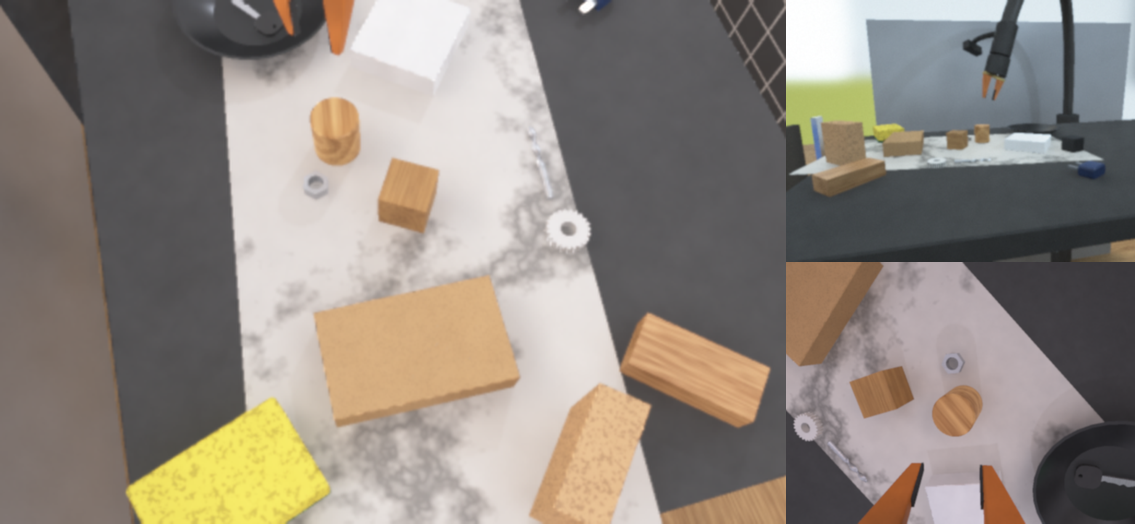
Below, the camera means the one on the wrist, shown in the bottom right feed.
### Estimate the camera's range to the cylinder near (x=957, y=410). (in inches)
8.3

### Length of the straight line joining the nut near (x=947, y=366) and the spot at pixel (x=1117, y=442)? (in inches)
6.9

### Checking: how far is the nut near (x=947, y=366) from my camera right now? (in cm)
24.2

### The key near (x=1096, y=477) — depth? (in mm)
228

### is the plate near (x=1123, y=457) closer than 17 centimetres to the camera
No.

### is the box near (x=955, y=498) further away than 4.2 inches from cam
Yes.

